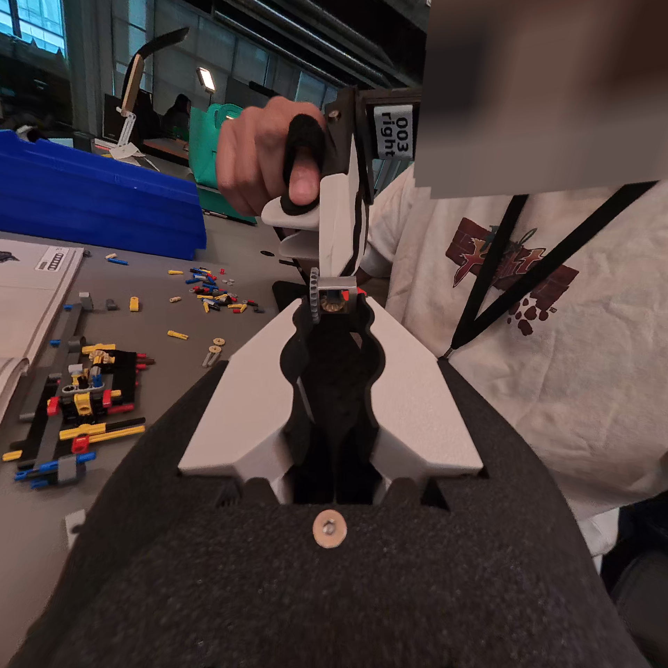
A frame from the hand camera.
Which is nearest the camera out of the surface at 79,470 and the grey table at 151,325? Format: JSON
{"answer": "surface at 79,470"}
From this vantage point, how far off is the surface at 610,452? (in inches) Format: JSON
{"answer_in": 9.6}
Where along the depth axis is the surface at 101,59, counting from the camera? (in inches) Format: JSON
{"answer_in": 187.7}
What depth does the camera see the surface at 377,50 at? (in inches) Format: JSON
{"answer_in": 168.4}
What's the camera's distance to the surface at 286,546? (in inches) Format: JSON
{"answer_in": 1.9}
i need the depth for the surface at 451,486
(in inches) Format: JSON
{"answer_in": 2.4}
